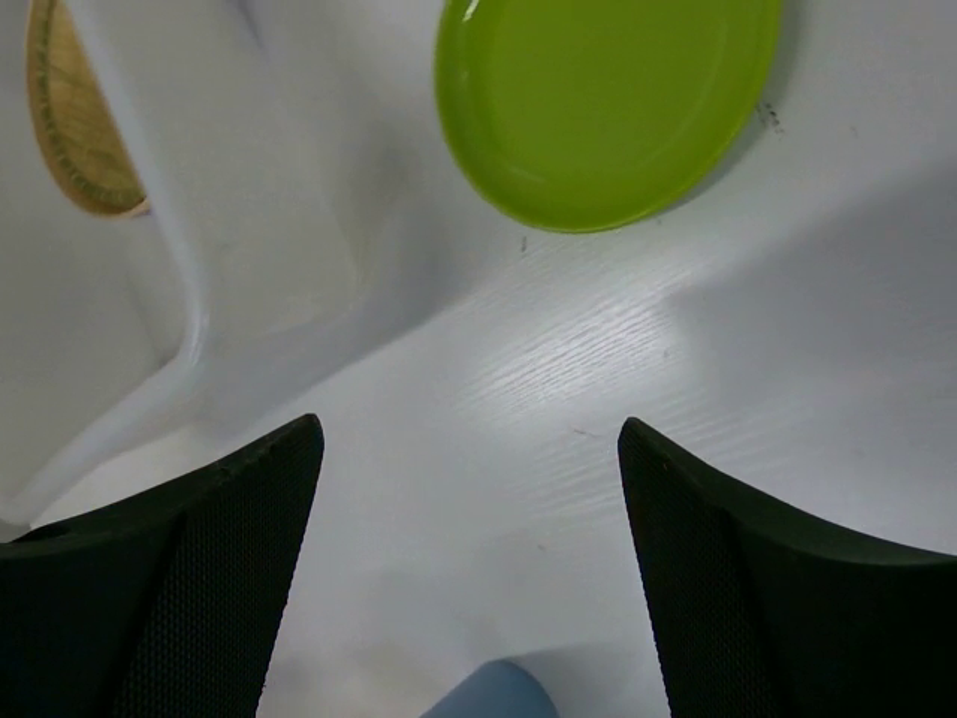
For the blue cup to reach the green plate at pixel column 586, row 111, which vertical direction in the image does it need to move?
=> up
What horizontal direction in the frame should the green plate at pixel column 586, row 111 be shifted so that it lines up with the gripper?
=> left
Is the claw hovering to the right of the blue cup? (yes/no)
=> No.
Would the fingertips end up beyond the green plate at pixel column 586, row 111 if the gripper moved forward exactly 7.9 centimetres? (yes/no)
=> No.
